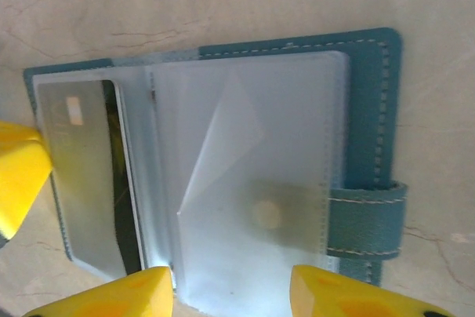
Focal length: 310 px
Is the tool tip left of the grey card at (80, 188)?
no
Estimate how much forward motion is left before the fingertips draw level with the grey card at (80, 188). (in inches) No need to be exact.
roughly 2 in
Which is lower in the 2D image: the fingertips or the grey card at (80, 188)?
the fingertips
